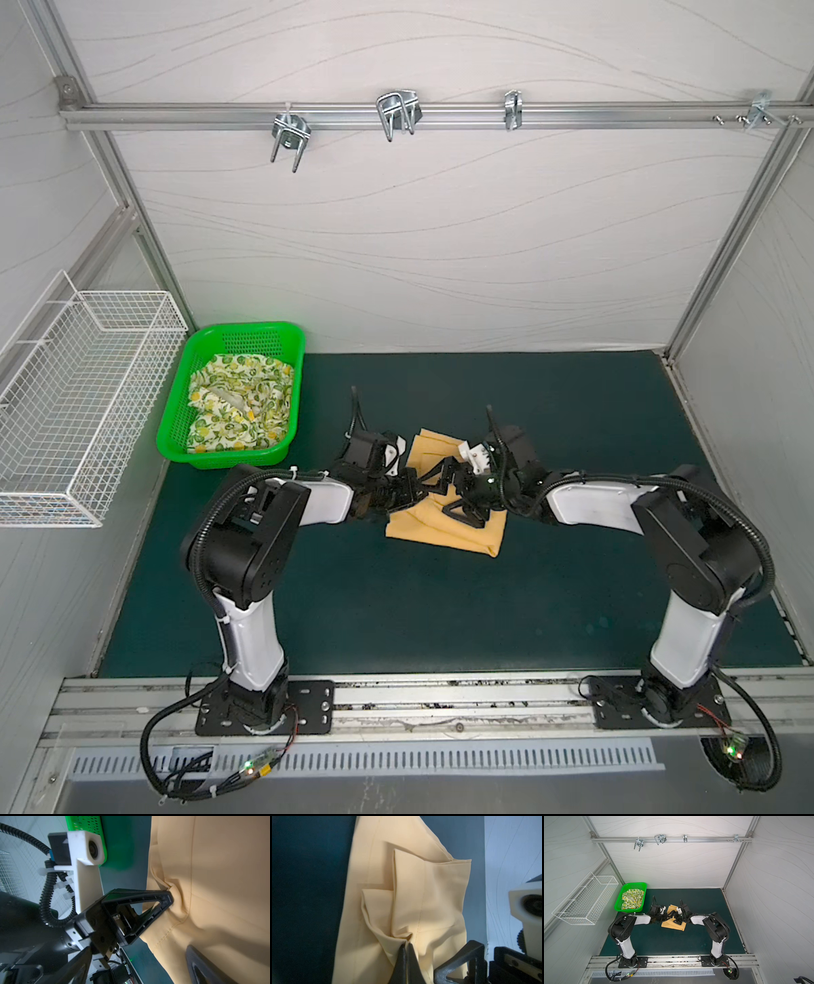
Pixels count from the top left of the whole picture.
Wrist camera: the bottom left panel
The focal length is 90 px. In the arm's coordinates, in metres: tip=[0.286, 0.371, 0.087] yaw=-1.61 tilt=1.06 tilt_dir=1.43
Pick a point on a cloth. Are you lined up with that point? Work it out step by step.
Cloth: at (219, 874)
Going straight down, the gripper lands at: (172, 933)
Error right in the picture ~ 0.026 m
Error up in the picture ~ 0.070 m
Picture right, in the arm's axes = (cos(yaw), sin(yaw)) = (cos(-1.61), sin(-1.61)) = (-0.039, -0.999)
Picture up, in the arm's axes = (-sin(yaw), cos(yaw)) = (0.999, -0.039)
Move = error right * picture right + error up * picture up = 0.026 * (-0.039, -0.999) + 0.070 * (0.999, -0.039) = (0.069, -0.029) m
Goal = tip + move = (0.286, 0.371) + (0.069, -0.029) = (0.355, 0.342) m
Length of the move = sqrt(0.069**2 + (-0.029)**2) = 0.075 m
Lined up (within 0.02 m)? 0.075 >= 0.02, so no
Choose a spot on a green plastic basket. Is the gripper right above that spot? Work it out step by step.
Green plastic basket: at (87, 823)
Going straight down, the gripper lands at: (172, 933)
Error right in the picture ~ -0.308 m
Error up in the picture ~ 0.173 m
Picture right, in the arm's axes = (cos(yaw), sin(yaw)) = (cos(-1.61), sin(-1.61)) = (-0.039, -0.999)
Picture up, in the arm's axes = (-sin(yaw), cos(yaw)) = (0.999, -0.039)
Move = error right * picture right + error up * picture up = -0.308 * (-0.039, -0.999) + 0.173 * (0.999, -0.039) = (0.185, 0.301) m
Goal = tip + move = (0.286, 0.371) + (0.185, 0.301) = (0.471, 0.672) m
Length of the move = sqrt(0.185**2 + 0.301**2) = 0.353 m
Lined up (within 0.02 m)? 0.353 >= 0.02, so no
